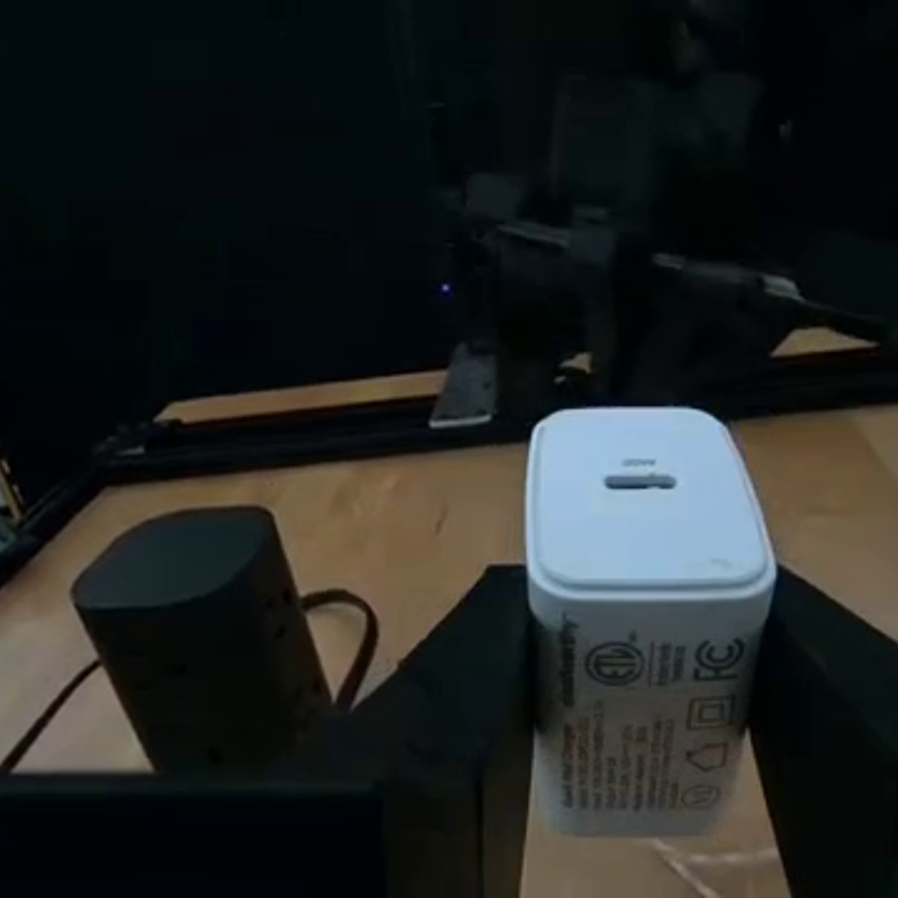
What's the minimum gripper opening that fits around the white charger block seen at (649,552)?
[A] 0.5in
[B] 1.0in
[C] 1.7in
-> [B] 1.0in
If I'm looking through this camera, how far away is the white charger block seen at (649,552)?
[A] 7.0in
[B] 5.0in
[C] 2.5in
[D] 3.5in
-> [D] 3.5in
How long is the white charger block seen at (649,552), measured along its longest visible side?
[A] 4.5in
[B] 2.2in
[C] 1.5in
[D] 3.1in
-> [B] 2.2in
